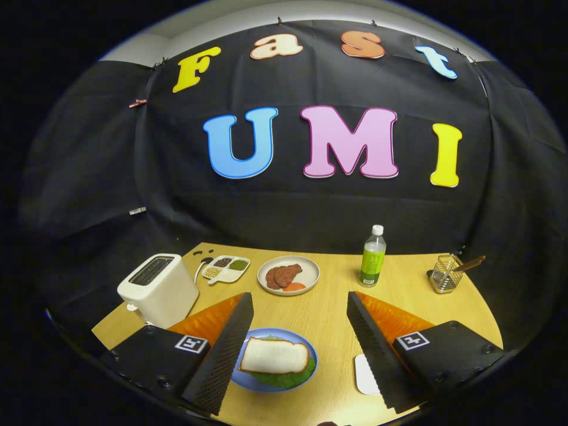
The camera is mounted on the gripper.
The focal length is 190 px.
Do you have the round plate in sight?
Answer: yep
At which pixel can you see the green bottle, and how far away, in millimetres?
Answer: <371, 256>, 466 mm
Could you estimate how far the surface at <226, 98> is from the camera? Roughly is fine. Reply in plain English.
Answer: Approximately 667 mm.
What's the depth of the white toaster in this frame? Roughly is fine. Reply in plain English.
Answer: It's about 336 mm away.
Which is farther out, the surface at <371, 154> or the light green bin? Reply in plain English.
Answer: I'd need a view that shows the light green bin, and this one doesn't.
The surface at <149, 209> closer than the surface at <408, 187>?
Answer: nope
